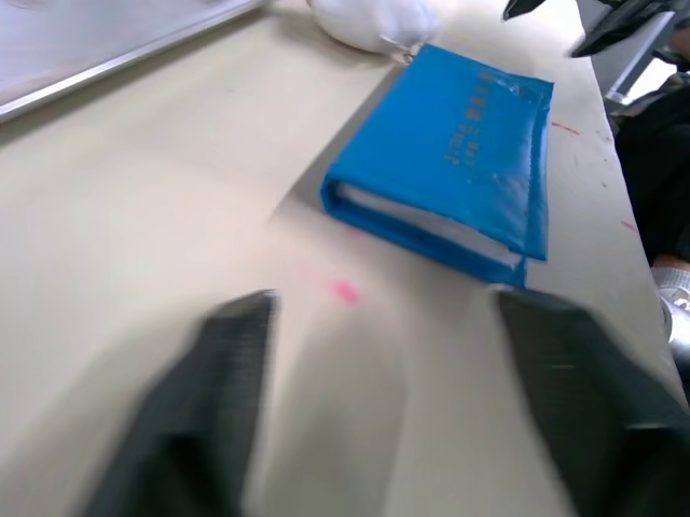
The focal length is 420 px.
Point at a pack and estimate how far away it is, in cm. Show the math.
Position in the image: (453, 150)
Opposite edges: (367, 118), (546, 194)
Size in the image = sqrt((546 - 367)^2 + (194 - 118)^2) = 194 px
Actual size: about 8.0 cm
Depth = focal length * actual size / size in the image = 420 * 8.0 / 194 = 17.3 cm
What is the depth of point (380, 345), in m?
0.12
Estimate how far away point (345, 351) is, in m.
0.12
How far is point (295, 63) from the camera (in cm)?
23.7
